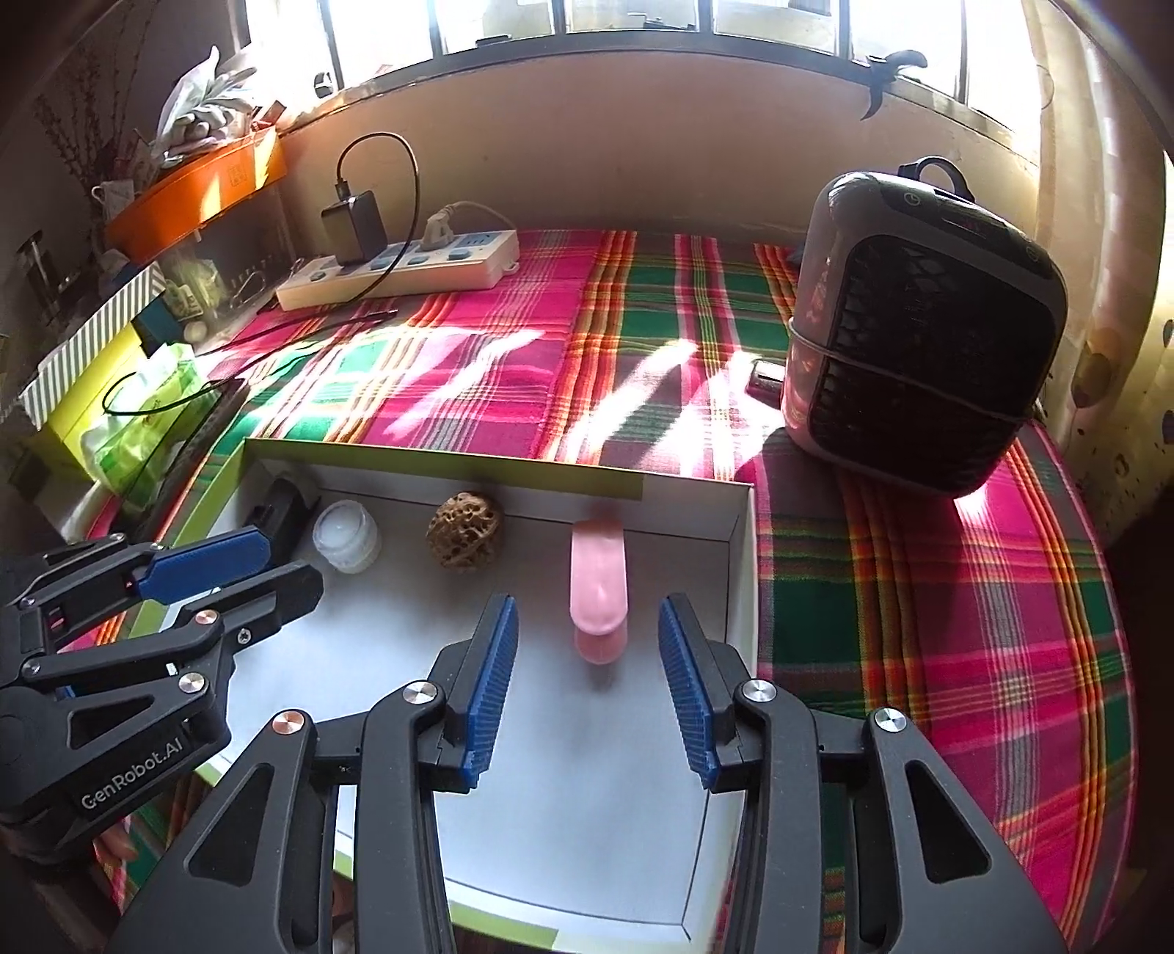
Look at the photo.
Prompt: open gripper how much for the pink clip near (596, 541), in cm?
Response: My estimate is 1.7 centimeters.

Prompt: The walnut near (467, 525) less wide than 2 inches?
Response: yes

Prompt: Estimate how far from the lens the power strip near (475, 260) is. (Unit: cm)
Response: About 30.8 centimeters.

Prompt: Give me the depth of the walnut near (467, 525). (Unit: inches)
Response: The walnut near (467, 525) sits about 6.0 inches away.

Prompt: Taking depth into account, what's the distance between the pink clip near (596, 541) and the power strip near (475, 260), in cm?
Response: Around 26.7 centimeters.

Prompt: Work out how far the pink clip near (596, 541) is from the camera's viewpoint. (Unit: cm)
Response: Its depth is about 14.9 centimeters.

